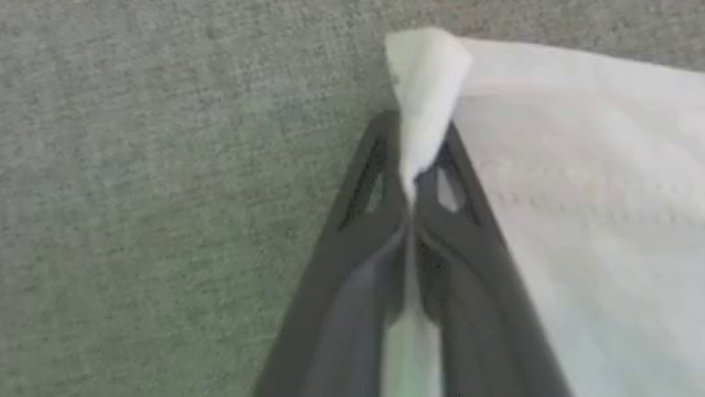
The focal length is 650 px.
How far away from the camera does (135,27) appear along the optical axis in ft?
0.39

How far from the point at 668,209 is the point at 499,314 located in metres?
0.06

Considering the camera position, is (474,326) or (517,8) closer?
(474,326)

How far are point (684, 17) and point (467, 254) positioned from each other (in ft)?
0.21

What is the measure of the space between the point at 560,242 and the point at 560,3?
4.2 cm

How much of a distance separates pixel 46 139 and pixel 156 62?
2.5 centimetres

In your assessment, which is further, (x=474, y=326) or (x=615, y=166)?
(x=615, y=166)

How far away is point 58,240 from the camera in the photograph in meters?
0.12

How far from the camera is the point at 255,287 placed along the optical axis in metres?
0.12

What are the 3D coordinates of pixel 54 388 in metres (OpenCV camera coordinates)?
(-0.053, 0.033, 0.124)

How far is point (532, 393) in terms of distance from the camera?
0.06 meters

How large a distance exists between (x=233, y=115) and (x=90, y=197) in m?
0.03

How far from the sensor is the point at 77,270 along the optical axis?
122 millimetres

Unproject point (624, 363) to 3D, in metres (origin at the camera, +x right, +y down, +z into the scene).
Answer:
(0.043, 0.026, 0.106)

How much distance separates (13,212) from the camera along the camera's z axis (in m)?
0.12

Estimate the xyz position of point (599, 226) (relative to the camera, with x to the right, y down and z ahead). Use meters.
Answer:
(0.042, 0.005, 0.110)

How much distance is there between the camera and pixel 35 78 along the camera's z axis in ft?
0.40

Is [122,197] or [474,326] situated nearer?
[474,326]

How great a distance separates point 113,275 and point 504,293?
76mm

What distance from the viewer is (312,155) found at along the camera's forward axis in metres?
0.12

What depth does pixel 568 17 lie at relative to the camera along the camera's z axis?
0.11 metres
